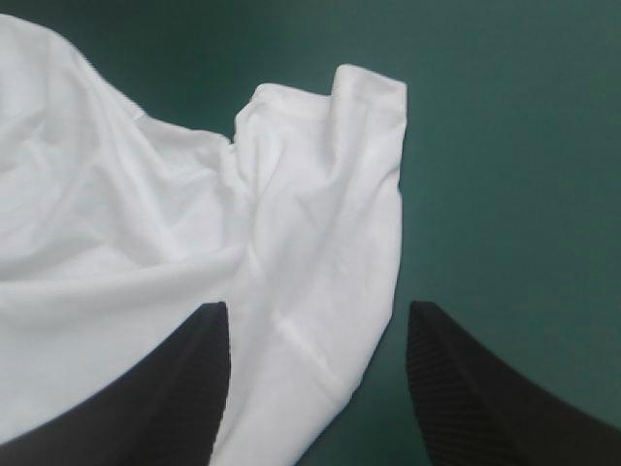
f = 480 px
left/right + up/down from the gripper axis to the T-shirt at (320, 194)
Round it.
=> 0.01m right, 0.03m down.
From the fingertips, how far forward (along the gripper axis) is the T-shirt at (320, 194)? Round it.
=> About 0.19m.
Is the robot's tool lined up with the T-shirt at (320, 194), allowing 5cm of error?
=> Yep.
